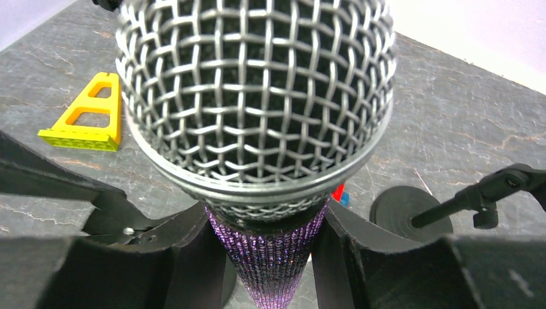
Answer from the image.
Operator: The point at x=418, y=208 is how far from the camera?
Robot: ~38.9 cm
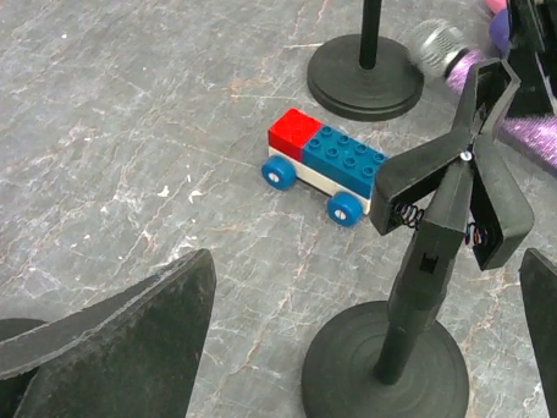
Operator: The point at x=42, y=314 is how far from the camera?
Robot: ~38.9 cm
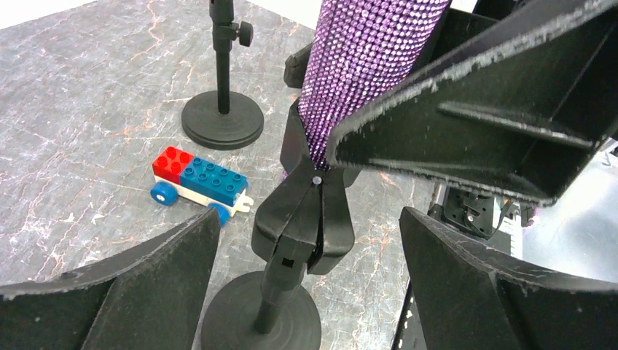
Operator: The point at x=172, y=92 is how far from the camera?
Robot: ~47.6 cm
